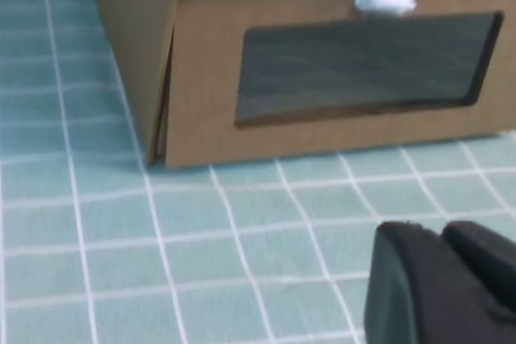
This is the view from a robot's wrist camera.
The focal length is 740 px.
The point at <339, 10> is 12.4 cm above the work surface.
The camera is 34.9 cm above the work surface.
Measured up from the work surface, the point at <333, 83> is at 5.9 cm.
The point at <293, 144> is 1.8 cm above the work surface.
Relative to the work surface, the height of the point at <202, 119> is 4.8 cm.
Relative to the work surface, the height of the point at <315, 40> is 9.5 cm.
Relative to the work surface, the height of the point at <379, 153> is 0.0 cm.
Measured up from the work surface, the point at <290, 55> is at 8.6 cm.
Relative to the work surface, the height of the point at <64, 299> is 0.0 cm.
